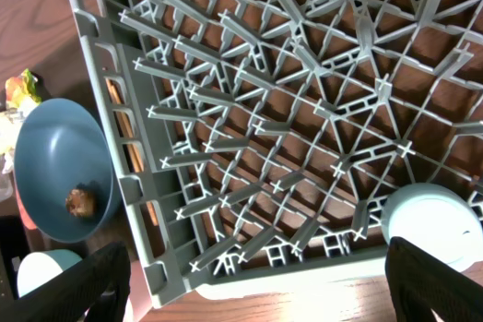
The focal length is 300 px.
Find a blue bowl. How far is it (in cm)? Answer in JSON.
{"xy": [63, 157], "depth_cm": 47.5}
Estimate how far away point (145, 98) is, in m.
0.370
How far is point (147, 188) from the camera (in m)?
0.332
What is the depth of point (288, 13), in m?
0.307
